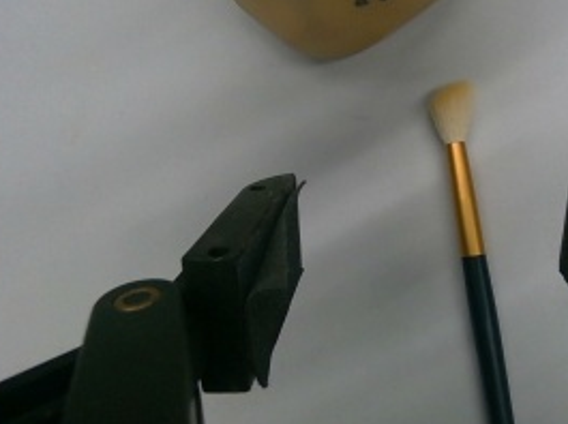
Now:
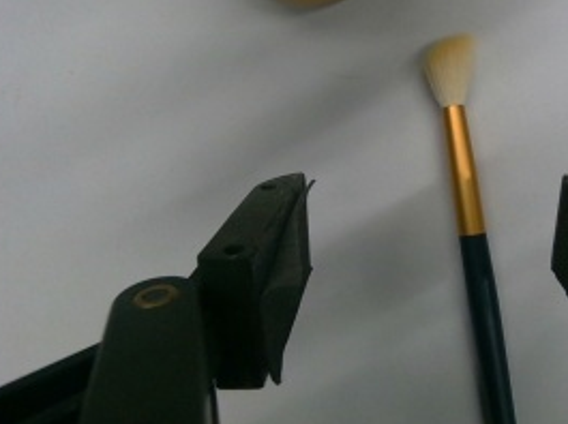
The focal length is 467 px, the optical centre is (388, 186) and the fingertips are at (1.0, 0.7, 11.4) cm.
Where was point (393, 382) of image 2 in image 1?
[394, 390]
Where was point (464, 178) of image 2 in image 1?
[465, 207]
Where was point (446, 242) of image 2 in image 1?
[449, 263]
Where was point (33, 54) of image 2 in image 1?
[89, 99]
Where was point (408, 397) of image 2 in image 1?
[409, 404]
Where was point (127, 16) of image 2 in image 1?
[171, 66]
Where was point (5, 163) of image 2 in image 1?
[58, 193]
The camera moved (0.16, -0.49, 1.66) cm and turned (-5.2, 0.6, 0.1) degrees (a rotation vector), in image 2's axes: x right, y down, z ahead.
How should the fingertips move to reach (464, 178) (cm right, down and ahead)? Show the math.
Same point in image 1: (465, 207)
Lens distortion: small
Without the rotation = (465, 207) rotated by (5.2, -0.6, -0.1) degrees = (460, 164)
Shift in y = 164 - 178 = -14 px
Pixels from centre = 164 - 186 = -22 px
Depth = (focal length · move down - pixels from centre · move ahead) / shift = (467 · (-0.49) - (-22) · 1.66) / (-14) = (-228.83 - (-36.52)) / (-14) = -192.31 / (-14) = 13.7 cm
Right of the camera = (x - centre x) · depth / focal length = (464 - 388) · 13.7 / 467 = 2.2 cm
Down from the camera = (y - centre y) · depth / focal length = (178 - 186) · 13.7 / 467 = -0.2 cm
Offset = (right, down, depth) - fingertips = (2.2, -0.2, 13.7) - (1.0, 0.7, 11.4) = (1.2, -0.9, 2.3) cm
Between the fingers? no
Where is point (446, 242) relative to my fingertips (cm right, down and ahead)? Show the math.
Same point in image 1: (449, 263)
Lens distortion: small
Without the rotation = (449, 263) rotated by (5.2, -0.6, -0.1) degrees = (444, 220)
Shift in y = 220 - 242 = -22 px
Pixels from centre = 220 - 186 = 34 px
Depth = (focal length · move down - pixels from centre · move ahead) / shift = (467 · (-0.49) - 34 · 1.66) / (-22) = (-228.83 - 56.44) / (-22) = -285.27 / (-22) = 13.0 cm
Right of the camera = (x - centre x) · depth / focal length = (446 - 388) · 13.0 / 467 = 1.6 cm
Down from the camera = (y - centre y) · depth / focal length = (242 - 186) · 13.0 / 467 = 1.6 cm
Offset = (right, down, depth) - fingertips = (1.6, 1.6, 13.0) - (1.0, 0.7, 11.4) = (0.6, 0.9, 1.6) cm
Between the fingers? maybe
